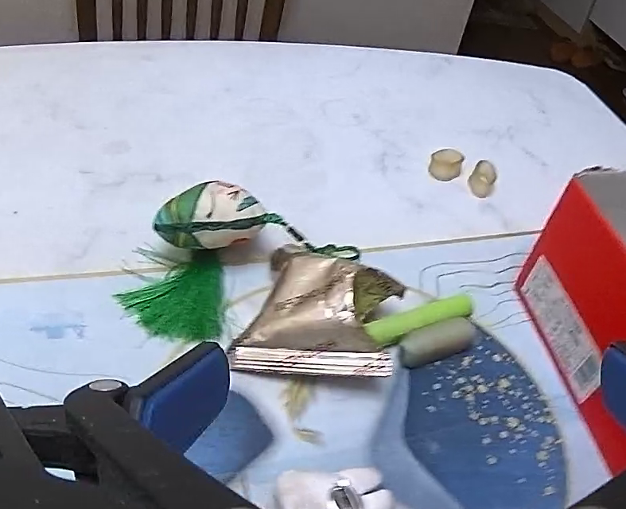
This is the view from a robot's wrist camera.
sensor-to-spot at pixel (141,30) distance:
115.0 cm
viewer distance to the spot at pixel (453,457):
32.7 cm
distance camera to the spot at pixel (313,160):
49.3 cm
